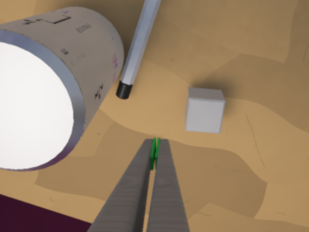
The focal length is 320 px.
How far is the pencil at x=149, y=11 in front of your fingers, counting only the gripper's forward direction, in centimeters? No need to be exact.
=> around 10 centimeters
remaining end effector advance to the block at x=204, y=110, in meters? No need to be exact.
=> around 0.08 meters
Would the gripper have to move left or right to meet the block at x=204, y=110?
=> right
